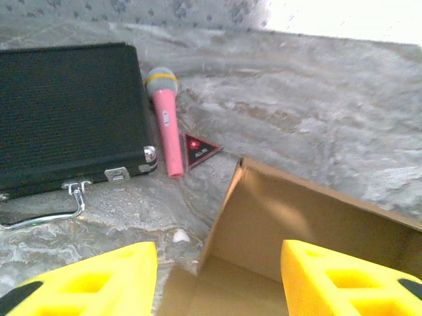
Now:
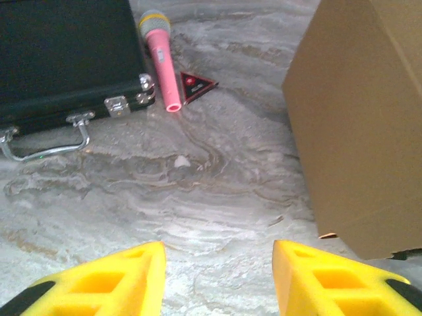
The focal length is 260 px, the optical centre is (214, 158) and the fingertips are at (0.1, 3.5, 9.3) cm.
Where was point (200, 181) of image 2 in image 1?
[198, 259]
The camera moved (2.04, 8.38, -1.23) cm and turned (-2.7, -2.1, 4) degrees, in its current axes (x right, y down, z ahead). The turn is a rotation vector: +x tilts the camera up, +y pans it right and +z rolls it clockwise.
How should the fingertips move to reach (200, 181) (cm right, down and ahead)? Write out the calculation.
In image 1: (198, 259)
Lens distortion: small
Corrected for the turn = (198, 259) rotated by (2.7, 2.1, -4) degrees = (214, 246)
Disparity in y = 246 - 181 = 65 px
Pixels from centre = 246 - 158 = 88 px
Depth = (focal length · move down - pixels from centre · move ahead) / disparity = (260 · 8.38 - 88 · (-1.23)) / 65 = (2178.8 - (-108.24)) / 65 = 2287.04 / 65 = 35.2 cm
Right of the camera = (x - centre x) · depth / focal length = (200 - 214) · 35.2 / 260 = -1.9 cm
Down from the camera = (y - centre y) · depth / focal length = (181 - 158) · 35.2 / 260 = 3.1 cm
Offset = (right, down, depth) - fingertips = (-1.9, 3.1, 35.2) - (0.1, 3.5, 9.3) = (-2.0, -0.4, 25.9) cm
Between the fingers? no
